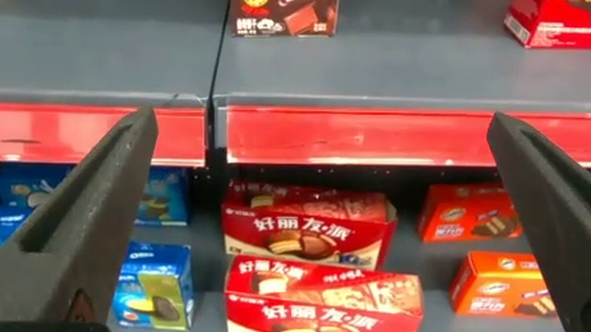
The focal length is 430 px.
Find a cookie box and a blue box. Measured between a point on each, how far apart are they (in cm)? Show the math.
Cookie box: at (342, 310), depth ≈ 49.1 cm
Blue box: at (154, 295), depth ≈ 51.4 cm
Offset in the image plane ≈ 22.2 cm
Depth offset = 51.4 − 49.1 = 2.3 cm
Straight-line distance = √(offset in the image plane² + depth offset²) = √(22.2² + 2.3²) = 22.3 cm
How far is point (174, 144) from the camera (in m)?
0.29
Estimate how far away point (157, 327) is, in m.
0.56
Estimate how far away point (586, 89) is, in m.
0.32
